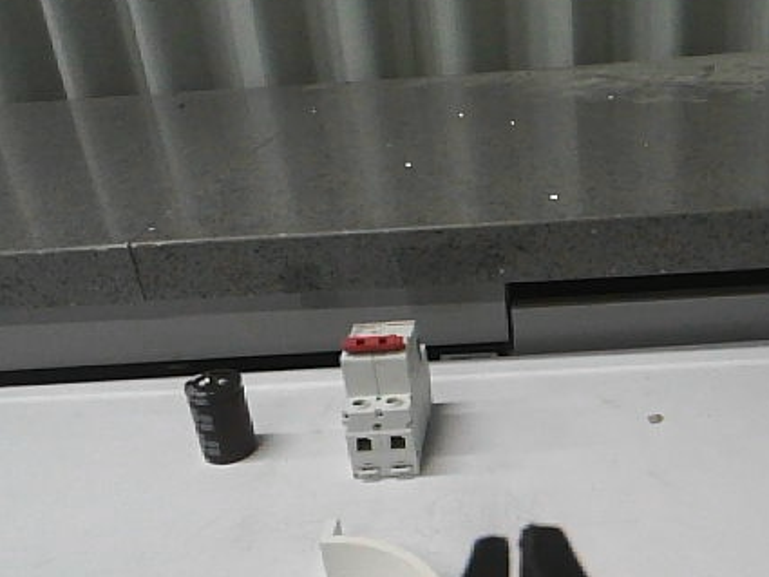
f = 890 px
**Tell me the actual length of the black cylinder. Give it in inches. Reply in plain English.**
The span of the black cylinder along its longest direction is 2.1 in.

